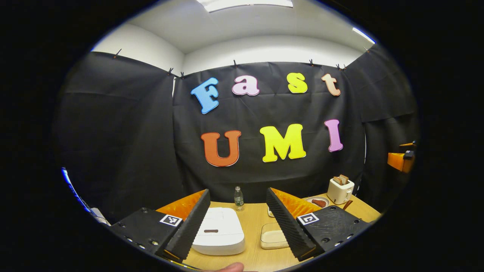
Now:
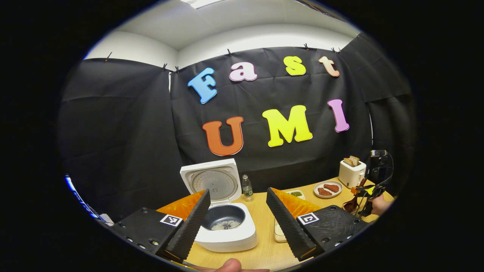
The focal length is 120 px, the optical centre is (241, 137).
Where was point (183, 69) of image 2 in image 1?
[188, 76]
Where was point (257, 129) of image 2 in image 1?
[253, 144]
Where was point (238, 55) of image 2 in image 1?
[243, 67]
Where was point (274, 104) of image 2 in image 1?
[272, 121]
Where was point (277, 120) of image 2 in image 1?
[273, 137]
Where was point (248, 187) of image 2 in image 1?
[240, 197]
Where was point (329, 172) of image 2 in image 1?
[318, 189]
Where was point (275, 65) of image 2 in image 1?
[278, 81]
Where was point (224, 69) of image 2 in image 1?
[228, 81]
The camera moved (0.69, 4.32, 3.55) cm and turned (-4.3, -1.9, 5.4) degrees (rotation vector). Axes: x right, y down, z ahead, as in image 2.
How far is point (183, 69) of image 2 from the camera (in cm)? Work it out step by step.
Match in image 1: (188, 76)
Lens distortion: too large to triangulate
Depth by eye ~ 87.1 cm
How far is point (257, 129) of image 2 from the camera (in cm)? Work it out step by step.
Match in image 1: (253, 144)
Lens distortion: small
Without the rotation = (253, 144) rotated by (4.3, 1.9, -5.4) degrees = (257, 134)
Shift in y = 134 - 129 = 5 px, too small to triangulate
Depth by eye ~ 81.4 cm
